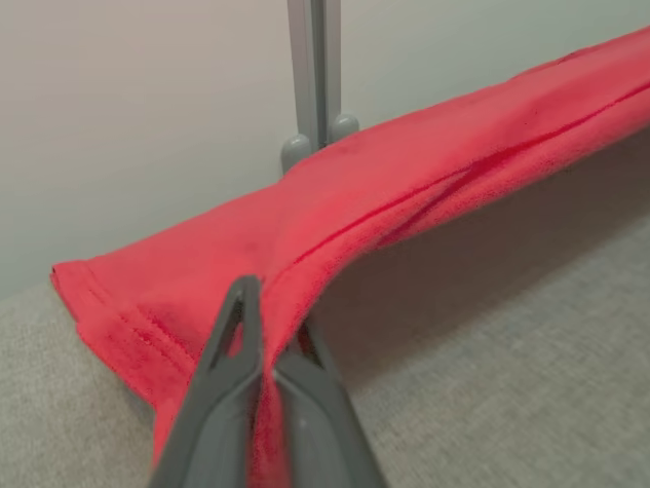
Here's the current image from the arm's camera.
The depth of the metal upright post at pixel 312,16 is 51.5cm.
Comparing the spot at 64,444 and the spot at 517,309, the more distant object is the spot at 517,309.
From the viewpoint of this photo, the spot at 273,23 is 48.7cm away.
